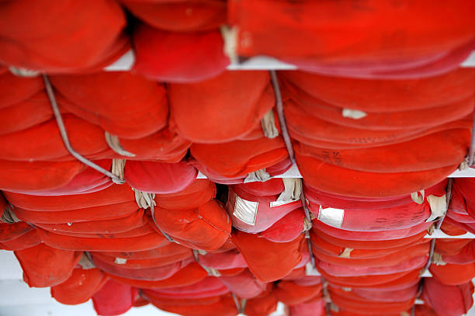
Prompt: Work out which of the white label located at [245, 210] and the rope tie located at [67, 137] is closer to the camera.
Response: The rope tie

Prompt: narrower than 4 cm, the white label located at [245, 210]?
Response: No

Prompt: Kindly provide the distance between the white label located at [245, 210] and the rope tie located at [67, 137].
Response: 675 mm

